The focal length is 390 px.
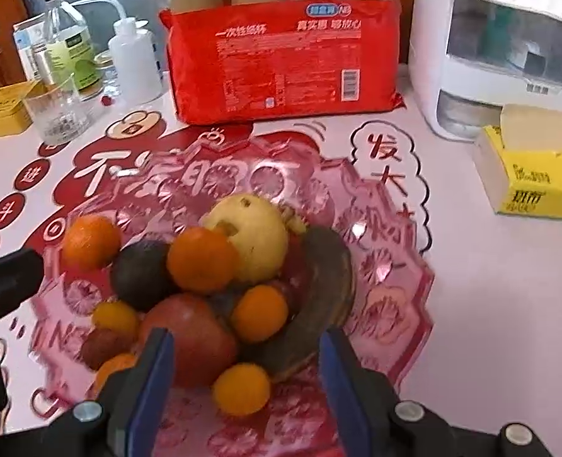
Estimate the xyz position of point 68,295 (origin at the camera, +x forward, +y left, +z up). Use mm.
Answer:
(249, 155, -50)

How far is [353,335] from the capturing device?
0.253m

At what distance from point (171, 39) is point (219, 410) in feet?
1.258

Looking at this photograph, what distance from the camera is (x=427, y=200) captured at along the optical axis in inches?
14.98

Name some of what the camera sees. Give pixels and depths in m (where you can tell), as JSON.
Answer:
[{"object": "blackened banana", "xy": [320, 300], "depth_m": 0.256}, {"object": "pink glass fruit plate", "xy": [389, 306]}, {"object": "dark avocado", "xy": [142, 275], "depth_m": 0.254}, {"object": "red apple", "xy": [192, 338], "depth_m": 0.220}, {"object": "yellow pear", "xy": [249, 229], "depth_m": 0.274}]

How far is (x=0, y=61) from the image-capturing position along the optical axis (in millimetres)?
1269

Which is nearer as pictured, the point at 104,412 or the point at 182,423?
the point at 104,412

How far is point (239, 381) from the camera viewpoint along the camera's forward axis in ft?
0.709

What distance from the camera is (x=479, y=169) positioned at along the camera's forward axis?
1.322ft

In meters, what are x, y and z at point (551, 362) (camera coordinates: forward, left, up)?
(0.255, -0.235, -0.111)

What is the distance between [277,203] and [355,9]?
245 millimetres

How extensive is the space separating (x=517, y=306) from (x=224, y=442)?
0.270 meters

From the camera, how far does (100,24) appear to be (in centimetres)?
52.0

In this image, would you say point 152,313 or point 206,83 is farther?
point 206,83

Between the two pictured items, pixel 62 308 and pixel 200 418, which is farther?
pixel 62 308

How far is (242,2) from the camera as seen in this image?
0.370m

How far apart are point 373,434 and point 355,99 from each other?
0.446 metres

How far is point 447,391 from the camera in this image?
0.823ft
